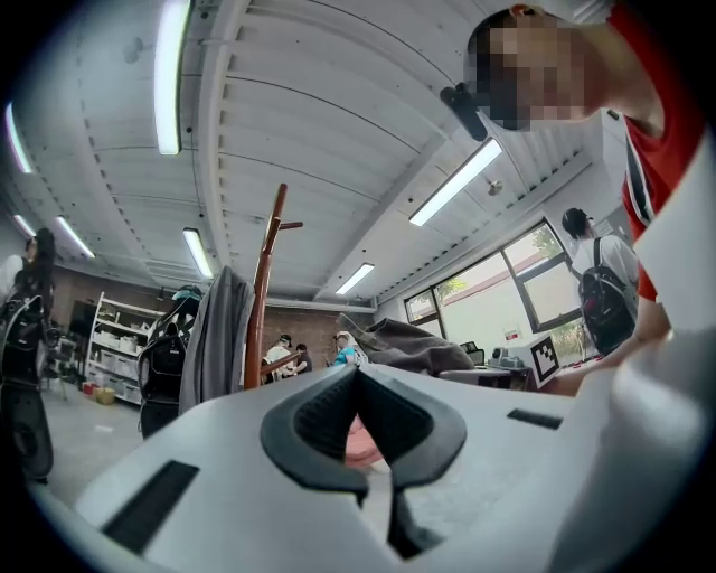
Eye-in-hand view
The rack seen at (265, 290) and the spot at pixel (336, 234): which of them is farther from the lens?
spot at pixel (336, 234)
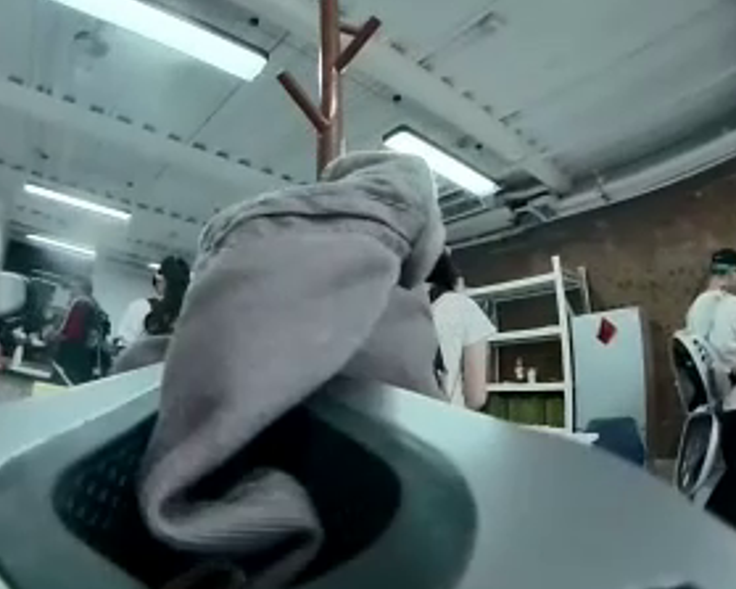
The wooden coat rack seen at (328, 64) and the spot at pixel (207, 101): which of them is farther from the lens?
spot at pixel (207, 101)
